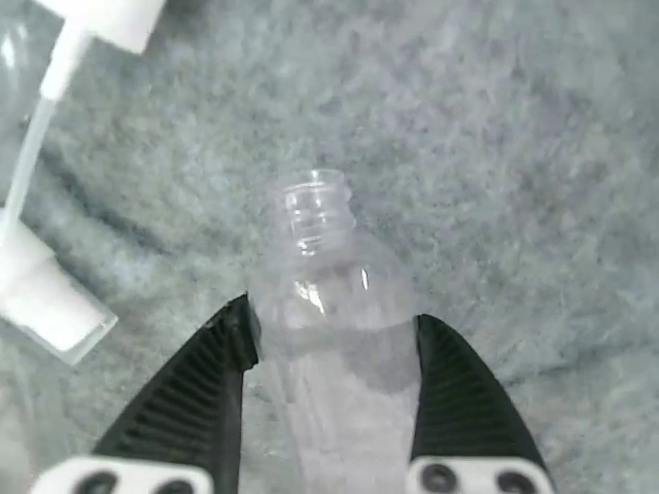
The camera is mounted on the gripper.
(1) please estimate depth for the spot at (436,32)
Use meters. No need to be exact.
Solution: 0.11 meters.
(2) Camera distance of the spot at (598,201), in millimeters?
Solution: Estimated at 128 millimeters.
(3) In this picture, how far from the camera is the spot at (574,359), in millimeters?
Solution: It's about 146 millimeters away.
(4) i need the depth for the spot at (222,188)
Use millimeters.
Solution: Roughly 126 millimeters.
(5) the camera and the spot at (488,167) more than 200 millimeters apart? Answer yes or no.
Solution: No
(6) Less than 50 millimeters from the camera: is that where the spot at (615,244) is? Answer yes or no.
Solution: No
